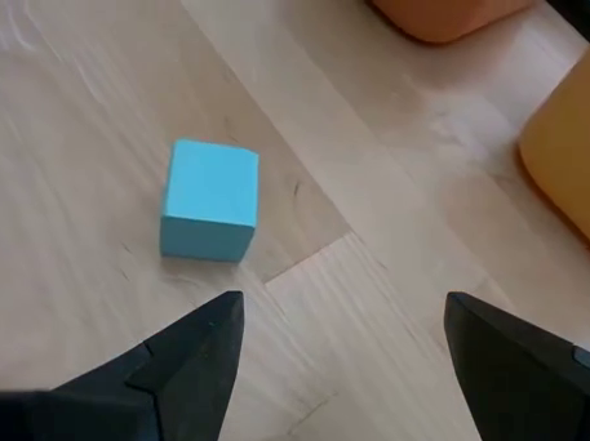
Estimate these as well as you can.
Q: Tell me if the light blue cube is wider than 0.01m. Return a boolean.
A: true
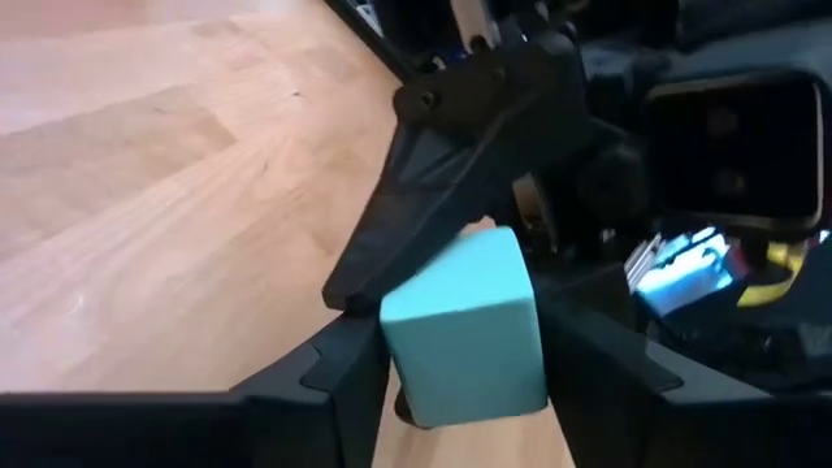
Q: Tell me if the matte light blue cube is wider than 0.01m. Return a boolean.
A: true
